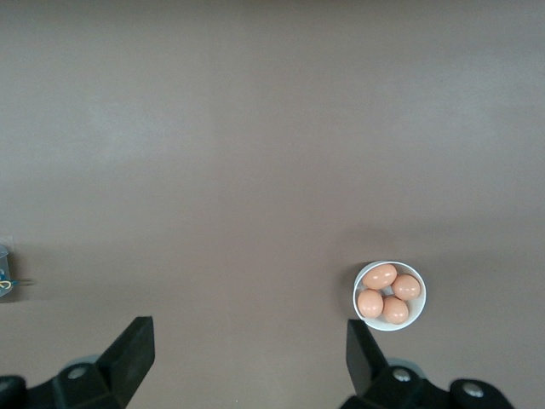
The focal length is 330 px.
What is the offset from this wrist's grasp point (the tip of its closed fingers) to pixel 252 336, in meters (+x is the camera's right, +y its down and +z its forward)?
(-0.030, 0.180, 0.436)

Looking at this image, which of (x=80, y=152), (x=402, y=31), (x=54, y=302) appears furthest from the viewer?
(x=54, y=302)

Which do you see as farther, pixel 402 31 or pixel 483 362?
pixel 483 362

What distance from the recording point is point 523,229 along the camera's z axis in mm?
564

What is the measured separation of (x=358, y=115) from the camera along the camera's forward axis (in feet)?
1.786

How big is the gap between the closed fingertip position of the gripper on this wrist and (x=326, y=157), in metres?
0.427

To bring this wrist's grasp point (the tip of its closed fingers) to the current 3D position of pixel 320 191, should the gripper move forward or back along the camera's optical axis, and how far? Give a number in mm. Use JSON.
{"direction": "forward", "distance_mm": 399}

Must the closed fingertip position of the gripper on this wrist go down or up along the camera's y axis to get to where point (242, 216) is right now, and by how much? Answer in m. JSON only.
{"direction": "up", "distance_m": 0.041}

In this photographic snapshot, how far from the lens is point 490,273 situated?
575 mm

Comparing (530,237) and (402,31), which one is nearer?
(402,31)

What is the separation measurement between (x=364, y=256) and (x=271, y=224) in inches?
6.78

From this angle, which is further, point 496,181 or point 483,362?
point 483,362

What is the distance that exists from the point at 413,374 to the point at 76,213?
2.017ft

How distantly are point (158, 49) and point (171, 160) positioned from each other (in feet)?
0.593

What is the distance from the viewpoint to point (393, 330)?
54.3 centimetres

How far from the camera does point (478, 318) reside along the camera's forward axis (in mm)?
586

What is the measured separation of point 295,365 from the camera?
60.6cm

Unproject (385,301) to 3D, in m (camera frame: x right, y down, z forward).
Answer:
(0.186, 0.160, 0.553)

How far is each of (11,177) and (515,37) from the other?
34.42 inches

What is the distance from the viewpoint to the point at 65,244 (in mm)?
583

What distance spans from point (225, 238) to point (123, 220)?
0.180 m

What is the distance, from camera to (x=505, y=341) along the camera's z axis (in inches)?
23.22

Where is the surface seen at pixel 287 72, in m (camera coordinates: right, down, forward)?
(0.021, -0.217, 0.537)

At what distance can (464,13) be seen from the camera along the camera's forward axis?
0.521 meters

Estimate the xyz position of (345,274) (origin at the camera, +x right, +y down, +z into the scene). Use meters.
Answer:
(0.125, 0.122, 0.582)

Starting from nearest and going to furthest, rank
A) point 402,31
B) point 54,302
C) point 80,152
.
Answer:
point 402,31 < point 80,152 < point 54,302

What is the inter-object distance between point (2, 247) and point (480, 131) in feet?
2.795
